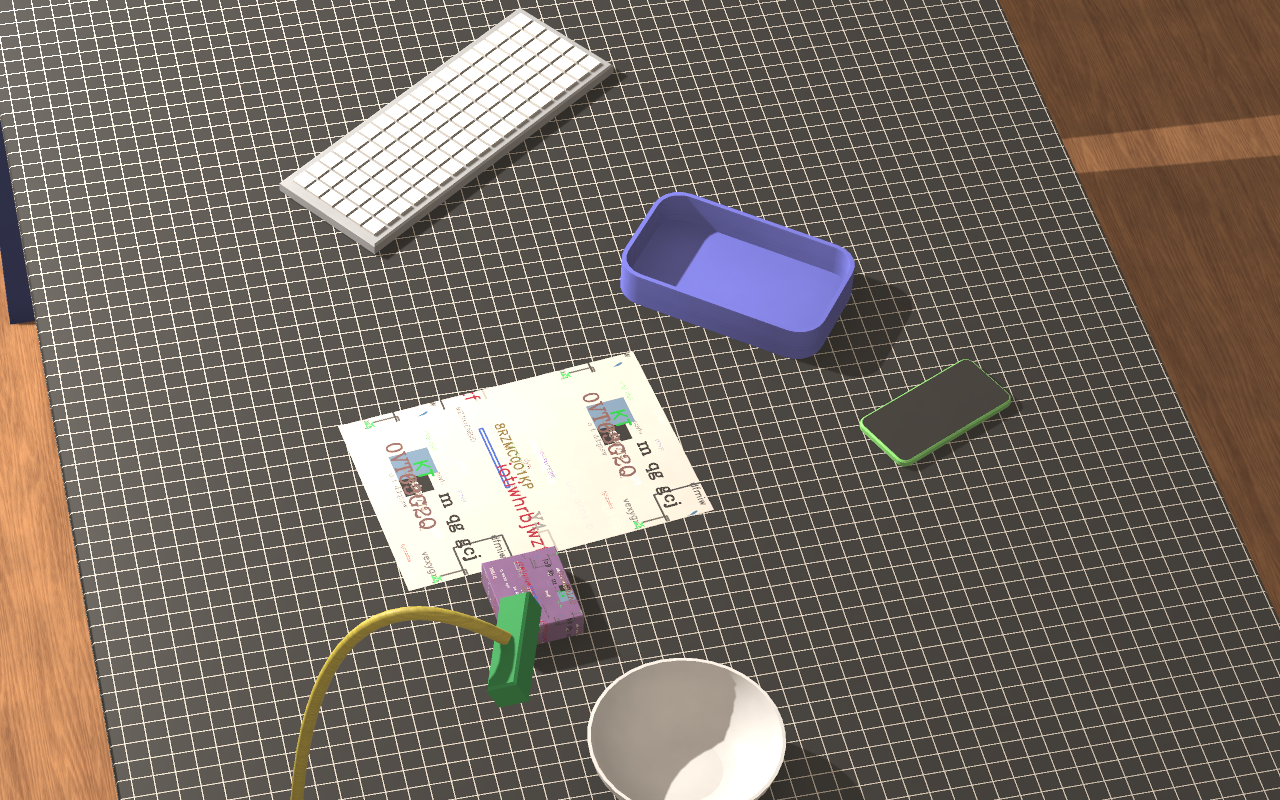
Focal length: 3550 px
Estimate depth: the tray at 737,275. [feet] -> 11.4
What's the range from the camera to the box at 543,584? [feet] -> 10.5
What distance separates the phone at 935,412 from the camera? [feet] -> 11.1
